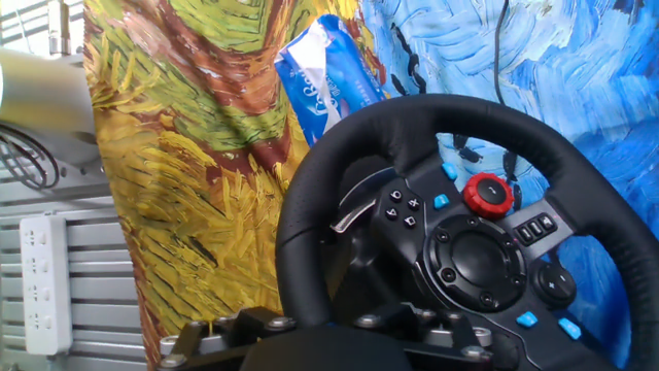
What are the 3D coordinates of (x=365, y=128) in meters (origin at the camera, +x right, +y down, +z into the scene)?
(0.022, -0.036, 0.318)

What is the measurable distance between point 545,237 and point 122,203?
0.549 metres

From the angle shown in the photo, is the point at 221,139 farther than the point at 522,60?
Yes

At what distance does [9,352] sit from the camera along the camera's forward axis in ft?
2.351

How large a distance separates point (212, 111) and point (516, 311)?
450 millimetres

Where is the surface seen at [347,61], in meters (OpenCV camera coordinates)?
(0.015, -0.124, 0.481)

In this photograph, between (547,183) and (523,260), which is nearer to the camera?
(523,260)

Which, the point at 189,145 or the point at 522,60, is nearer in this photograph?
the point at 522,60

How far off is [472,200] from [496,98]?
0.582ft

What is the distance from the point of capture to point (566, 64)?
42.3 cm

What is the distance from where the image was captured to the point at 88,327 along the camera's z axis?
66.9 centimetres

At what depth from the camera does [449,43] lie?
471 millimetres

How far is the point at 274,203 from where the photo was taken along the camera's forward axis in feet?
1.865

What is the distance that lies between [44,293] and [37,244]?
69mm

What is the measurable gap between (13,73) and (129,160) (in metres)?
0.166

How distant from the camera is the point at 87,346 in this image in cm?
66.8

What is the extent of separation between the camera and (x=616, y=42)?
1.341ft

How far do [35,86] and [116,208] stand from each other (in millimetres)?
189

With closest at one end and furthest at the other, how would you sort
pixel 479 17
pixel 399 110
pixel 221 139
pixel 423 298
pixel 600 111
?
pixel 423 298 < pixel 399 110 < pixel 600 111 < pixel 479 17 < pixel 221 139

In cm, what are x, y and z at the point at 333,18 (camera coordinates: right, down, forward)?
(0.0, -17.4, 49.8)

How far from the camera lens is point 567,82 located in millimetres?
421

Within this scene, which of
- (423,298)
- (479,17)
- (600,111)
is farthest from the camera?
(479,17)

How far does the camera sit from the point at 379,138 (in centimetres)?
32.2
